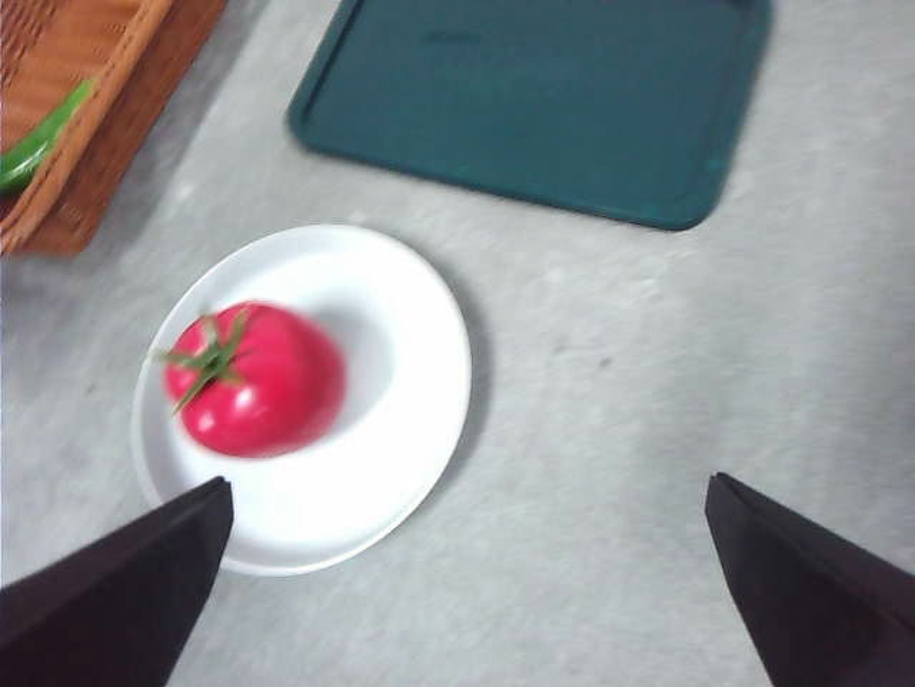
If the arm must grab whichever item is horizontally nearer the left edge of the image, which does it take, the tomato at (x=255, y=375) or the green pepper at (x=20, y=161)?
the green pepper
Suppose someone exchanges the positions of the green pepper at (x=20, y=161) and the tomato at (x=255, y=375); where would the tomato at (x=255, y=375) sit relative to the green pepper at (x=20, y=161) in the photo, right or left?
left
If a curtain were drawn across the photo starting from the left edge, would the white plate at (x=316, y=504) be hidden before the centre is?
yes
